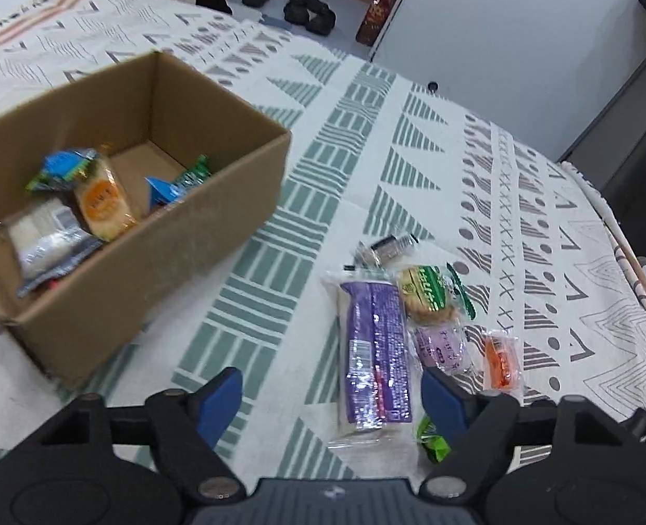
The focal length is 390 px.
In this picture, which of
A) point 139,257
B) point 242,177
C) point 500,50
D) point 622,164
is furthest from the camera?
point 500,50

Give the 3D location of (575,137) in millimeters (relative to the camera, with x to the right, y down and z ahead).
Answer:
(1089, -556, 1356)

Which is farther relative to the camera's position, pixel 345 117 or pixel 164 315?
pixel 345 117

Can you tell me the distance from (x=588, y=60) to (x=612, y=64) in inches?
4.36

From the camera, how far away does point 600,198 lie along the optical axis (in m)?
0.542

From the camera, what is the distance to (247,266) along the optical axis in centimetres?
28.9

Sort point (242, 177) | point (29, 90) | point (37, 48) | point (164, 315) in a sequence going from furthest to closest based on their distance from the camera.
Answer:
1. point (37, 48)
2. point (29, 90)
3. point (164, 315)
4. point (242, 177)

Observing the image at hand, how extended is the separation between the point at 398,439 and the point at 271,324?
0.120 m

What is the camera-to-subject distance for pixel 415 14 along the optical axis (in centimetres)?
124.1

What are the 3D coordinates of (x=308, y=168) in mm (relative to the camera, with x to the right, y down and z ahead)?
(-15, -93, 377)

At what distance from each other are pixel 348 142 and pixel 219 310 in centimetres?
25.4

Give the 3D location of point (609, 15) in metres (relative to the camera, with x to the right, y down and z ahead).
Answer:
(1.048, -0.936, 0.909)

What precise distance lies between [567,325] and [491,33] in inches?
51.40

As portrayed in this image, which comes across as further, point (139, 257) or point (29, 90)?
point (29, 90)

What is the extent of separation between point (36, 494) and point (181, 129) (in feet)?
0.978

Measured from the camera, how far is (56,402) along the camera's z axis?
187 mm

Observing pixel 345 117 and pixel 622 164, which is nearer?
pixel 345 117

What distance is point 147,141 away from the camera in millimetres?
322

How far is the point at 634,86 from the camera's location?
1024 millimetres

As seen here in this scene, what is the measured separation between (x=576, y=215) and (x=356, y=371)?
45.5 centimetres

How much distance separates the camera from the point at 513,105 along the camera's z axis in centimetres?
137.5

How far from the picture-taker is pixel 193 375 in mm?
229

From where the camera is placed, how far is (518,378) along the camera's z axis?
0.940 feet
